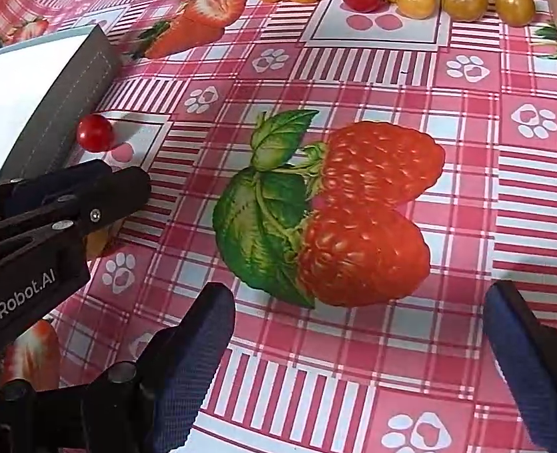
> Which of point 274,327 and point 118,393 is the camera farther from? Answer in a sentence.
Of point 274,327 and point 118,393, the more remote from the camera is point 274,327.
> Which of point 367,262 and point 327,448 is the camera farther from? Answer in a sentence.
Of point 367,262 and point 327,448, the more remote from the camera is point 367,262.
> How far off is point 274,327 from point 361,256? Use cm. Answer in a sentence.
Measured in 3D, the distance from point 361,256 to point 274,327 is 3.8 cm.
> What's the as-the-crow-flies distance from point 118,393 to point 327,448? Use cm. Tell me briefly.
Between point 118,393 and point 327,448, the distance is 6.7 cm.
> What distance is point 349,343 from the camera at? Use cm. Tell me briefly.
By my estimate, point 349,343 is 12.4 cm from the camera.
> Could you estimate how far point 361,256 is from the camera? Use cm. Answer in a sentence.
Relative to the camera, point 361,256 sits at a depth of 13.5 cm.
